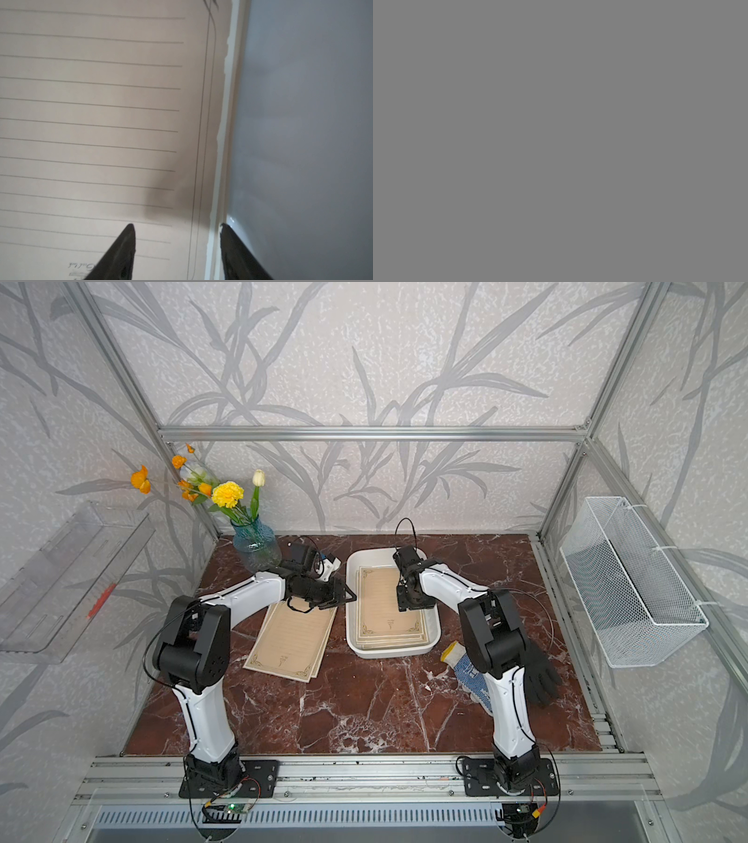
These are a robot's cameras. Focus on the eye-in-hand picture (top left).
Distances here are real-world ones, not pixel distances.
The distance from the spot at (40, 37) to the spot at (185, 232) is 5.6 inches.
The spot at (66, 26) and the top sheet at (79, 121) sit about 2.0 inches from each other.
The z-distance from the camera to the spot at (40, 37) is 3.4 inches.
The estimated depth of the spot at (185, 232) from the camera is 4.1 inches.
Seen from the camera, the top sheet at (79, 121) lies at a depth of 3.7 inches.
